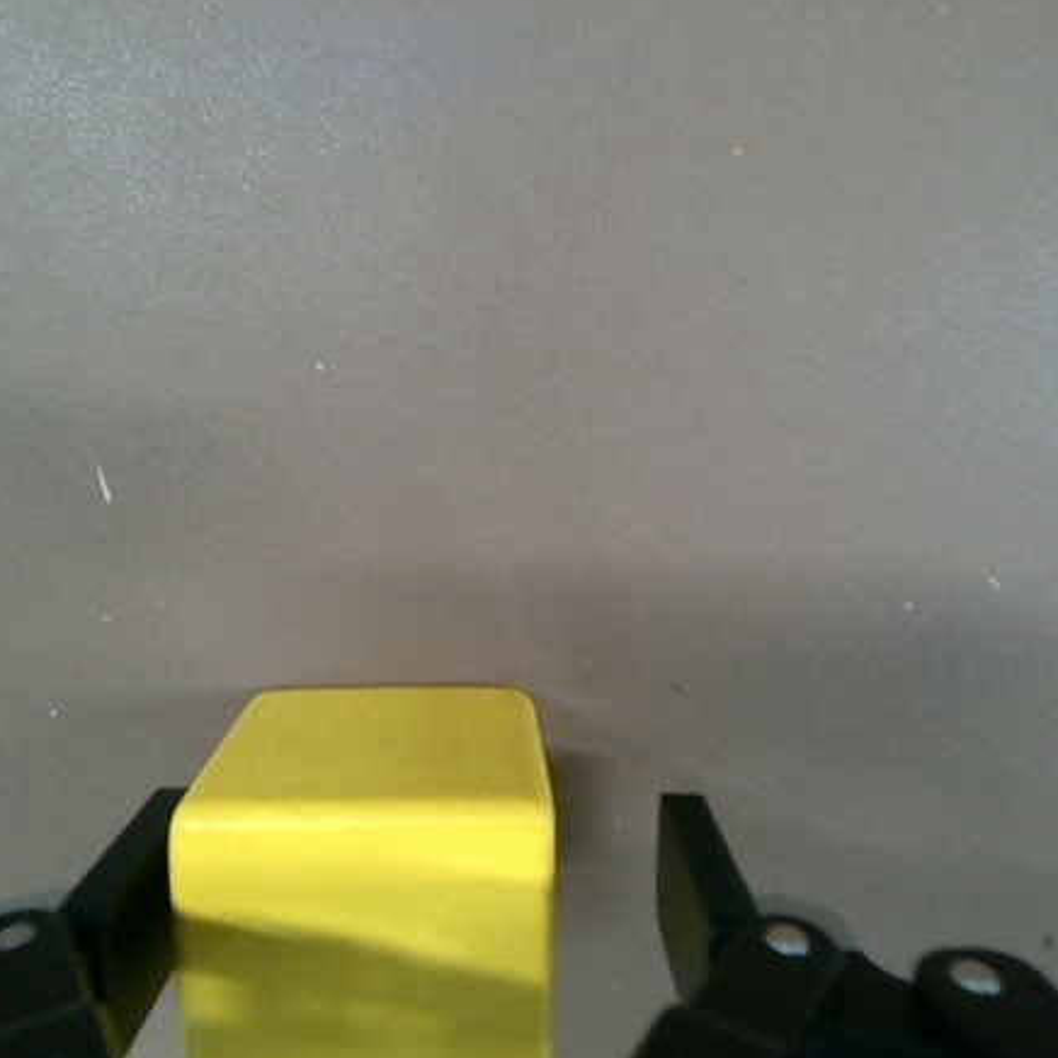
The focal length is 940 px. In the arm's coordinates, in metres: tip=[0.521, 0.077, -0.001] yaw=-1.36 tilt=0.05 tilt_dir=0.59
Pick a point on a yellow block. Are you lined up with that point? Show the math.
Yellow block: pixel (372, 862)
Where the gripper would land: (439, 830)
Gap right in the image ≈ -0.005 m
Gap up in the image ≈ 0.015 m (measured in the arm's xy plane; from this camera angle, the point appears below the landing spot)
Image right, in the arm's axes = (cos(yaw), sin(yaw)) = (cos(-1.36), sin(-1.36)) = (0.209, -0.978)
Image up, in the arm's axes = (-sin(yaw), cos(yaw)) = (0.978, 0.209)
Move = gap right × image right + gap up × image up = -0.005 × (0.209, -0.978) + 0.015 × (0.978, 0.209) = (0.014, 0.008) m
Target = tip + move = (0.521, 0.077) + (0.014, 0.008) = (0.535, 0.085) m
Length of the move = √(0.014² + 0.008²) = 0.016 m
Lined up (within 0.02 m)? 0.016 < 0.02, so yes
